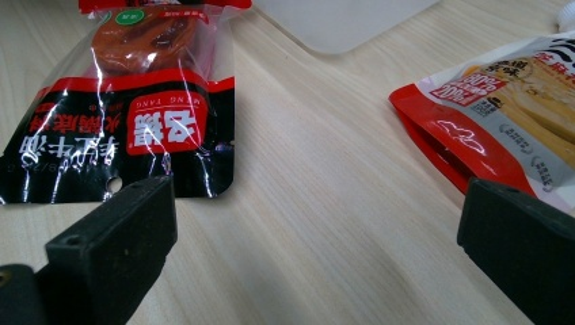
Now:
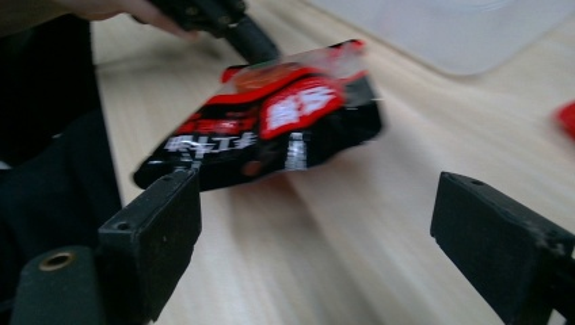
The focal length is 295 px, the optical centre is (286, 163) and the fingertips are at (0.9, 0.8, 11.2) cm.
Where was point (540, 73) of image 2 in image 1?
[387, 60]
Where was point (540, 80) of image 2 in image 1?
[386, 66]
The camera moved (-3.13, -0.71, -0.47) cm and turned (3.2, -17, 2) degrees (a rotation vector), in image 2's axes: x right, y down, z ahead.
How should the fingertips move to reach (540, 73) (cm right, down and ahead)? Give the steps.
Match in image 1: (387, 60)
Lens distortion: small
Corrected for the turn = (387, 60) rotated by (-3.2, 17, -2) degrees = (492, 58)
Parallax in x = 492 - 540 = -48 px
Pixels from centre = 492 - 286 = 206 px
Depth = (focal length * move right - pixels from centre * move ahead) / parallax = (295 * (-3.13) - 206 * (-0.47)) / (-48) = (-923.35 - (-96.82)) / (-48) = -826.53 / (-48) = 17.2 cm
Right of the camera = (x - centre x) * depth / focal length = (540 - 286) * 17.2 / 295 = 14.8 cm
Down from the camera = (y - centre y) * depth / focal length = (73 - 163) * 17.2 / 295 = -5.2 cm
From the fingertips = (right, down, depth) - fingertips = (14.8, -5.2, 17.2) - (0.9, 0.8, 11.2) = (13.9, -6.0, 6.0) cm
Between the fingers? no
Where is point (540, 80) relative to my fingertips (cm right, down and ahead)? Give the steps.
Match in image 1: (386, 66)
Lens distortion: small
Corrected for the turn = (386, 66) rotated by (-3.2, 17, -2) degrees = (491, 64)
Parallax in x = 491 - 540 = -49 px
Pixels from centre = 491 - 286 = 205 px
Depth = (focal length * move right - pixels from centre * move ahead) / parallax = (295 * (-3.13) - 205 * (-0.47)) / (-49) = (-923.35 - (-96.35)) / (-49) = -827 / (-49) = 16.9 cm
Right of the camera ~ 14.7 cm
Down from the camera ~ -4.8 cm
From the fingertips = (right, down, depth) - fingertips = (14.7, -4.8, 16.9) - (0.9, 0.8, 11.2) = (13.8, -5.6, 5.7) cm
Between the fingers? no
